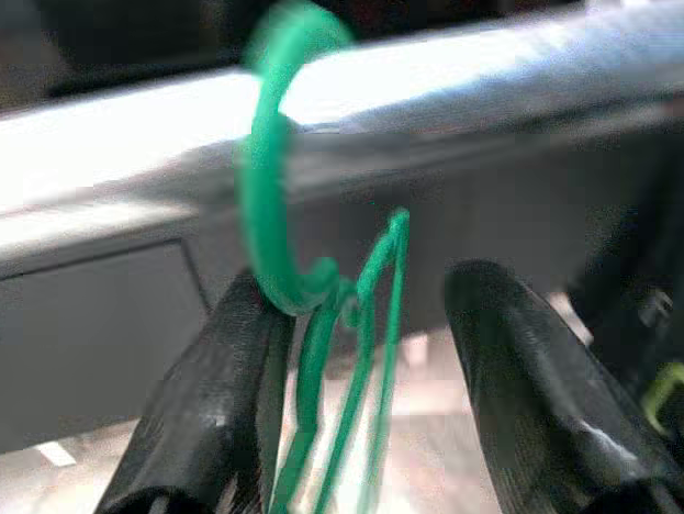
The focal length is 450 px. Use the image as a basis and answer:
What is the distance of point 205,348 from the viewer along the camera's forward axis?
65 millimetres

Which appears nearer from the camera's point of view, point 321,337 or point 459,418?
point 321,337

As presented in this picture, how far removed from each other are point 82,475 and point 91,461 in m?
0.03

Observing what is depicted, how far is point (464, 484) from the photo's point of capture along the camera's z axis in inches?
31.26

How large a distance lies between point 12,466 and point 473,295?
1115mm

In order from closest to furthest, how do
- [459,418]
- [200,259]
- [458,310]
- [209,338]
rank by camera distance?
[209,338]
[458,310]
[200,259]
[459,418]

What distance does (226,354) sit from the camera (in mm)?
62

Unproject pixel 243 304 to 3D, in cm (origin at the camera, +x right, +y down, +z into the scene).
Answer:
(-1.6, 0.8, 7.3)

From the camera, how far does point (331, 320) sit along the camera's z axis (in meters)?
0.09

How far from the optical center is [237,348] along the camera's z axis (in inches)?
2.48

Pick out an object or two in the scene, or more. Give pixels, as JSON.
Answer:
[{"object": "green hanger", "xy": [316, 311]}]

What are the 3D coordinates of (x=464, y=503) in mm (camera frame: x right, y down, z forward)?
(213, 427, 768)

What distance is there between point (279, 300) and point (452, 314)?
40 millimetres

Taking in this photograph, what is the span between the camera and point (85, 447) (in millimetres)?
890

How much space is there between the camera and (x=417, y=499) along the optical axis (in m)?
0.78

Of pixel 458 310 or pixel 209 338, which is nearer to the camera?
pixel 209 338

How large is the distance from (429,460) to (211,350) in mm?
863

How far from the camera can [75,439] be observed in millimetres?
864
